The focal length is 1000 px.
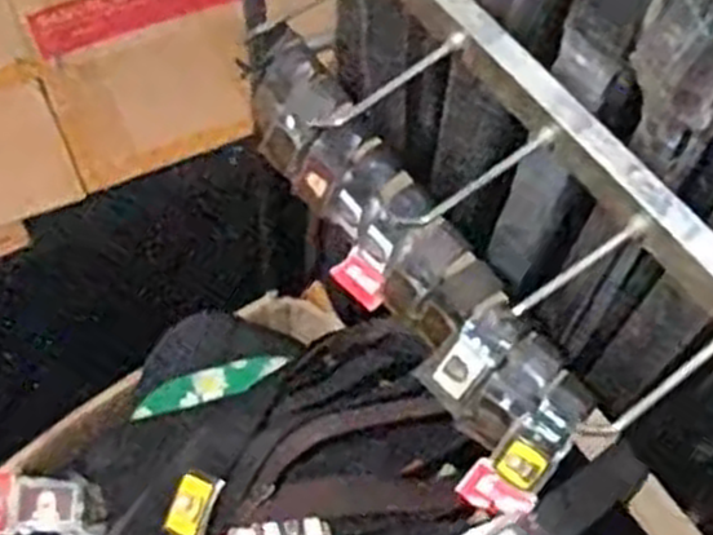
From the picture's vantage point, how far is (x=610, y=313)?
733 millimetres

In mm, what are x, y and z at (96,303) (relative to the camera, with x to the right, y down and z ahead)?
(-296, 40, 1123)

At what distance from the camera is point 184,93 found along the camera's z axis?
1.121 meters

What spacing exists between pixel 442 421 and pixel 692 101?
369mm

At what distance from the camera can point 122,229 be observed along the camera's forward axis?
109.6 cm

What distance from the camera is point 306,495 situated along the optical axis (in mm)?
783

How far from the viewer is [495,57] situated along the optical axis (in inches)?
20.48

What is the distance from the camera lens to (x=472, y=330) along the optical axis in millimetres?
775

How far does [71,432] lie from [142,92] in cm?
41.9

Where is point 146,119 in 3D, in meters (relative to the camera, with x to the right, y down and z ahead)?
(-0.233, -0.164, 1.098)

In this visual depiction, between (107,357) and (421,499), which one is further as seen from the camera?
(107,357)

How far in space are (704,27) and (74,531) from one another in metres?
0.647

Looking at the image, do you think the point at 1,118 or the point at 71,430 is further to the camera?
the point at 1,118

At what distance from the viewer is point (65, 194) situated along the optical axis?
104.8cm

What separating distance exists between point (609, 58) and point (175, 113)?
2.046 ft

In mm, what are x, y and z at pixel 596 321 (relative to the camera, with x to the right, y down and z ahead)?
(175, 39, 736)

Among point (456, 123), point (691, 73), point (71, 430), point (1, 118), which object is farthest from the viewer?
point (1, 118)

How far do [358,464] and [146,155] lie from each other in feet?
1.539

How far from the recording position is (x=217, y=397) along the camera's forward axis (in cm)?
86.1

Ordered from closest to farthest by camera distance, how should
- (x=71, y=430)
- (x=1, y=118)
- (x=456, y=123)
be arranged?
(x=456, y=123)
(x=71, y=430)
(x=1, y=118)

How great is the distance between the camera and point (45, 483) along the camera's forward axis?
0.847 meters

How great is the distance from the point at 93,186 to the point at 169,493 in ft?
1.275

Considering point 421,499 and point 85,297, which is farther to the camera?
point 85,297
